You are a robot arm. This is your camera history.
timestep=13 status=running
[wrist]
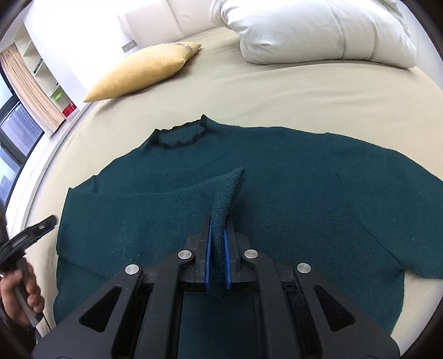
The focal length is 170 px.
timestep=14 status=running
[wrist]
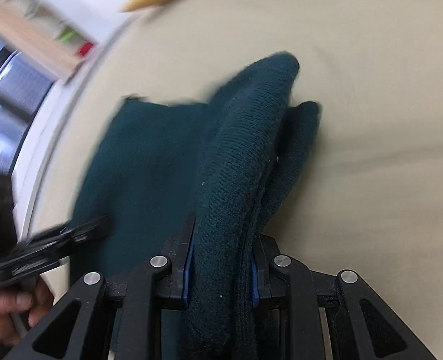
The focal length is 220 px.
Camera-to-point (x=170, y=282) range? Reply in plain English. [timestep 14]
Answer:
75 mm or so.
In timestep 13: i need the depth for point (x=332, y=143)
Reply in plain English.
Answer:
Approximately 145 mm.
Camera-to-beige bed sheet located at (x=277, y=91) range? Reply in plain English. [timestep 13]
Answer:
Depth: 203 mm.
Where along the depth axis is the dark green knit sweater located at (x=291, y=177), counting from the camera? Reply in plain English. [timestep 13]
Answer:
Around 145 mm.
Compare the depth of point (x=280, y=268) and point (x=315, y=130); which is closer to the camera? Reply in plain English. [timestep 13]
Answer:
Point (x=280, y=268) is the nearer one.
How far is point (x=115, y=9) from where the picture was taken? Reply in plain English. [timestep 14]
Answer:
Point (x=115, y=9) sits about 1540 mm away.
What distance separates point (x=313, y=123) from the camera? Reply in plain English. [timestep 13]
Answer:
Roughly 155 mm from the viewpoint.
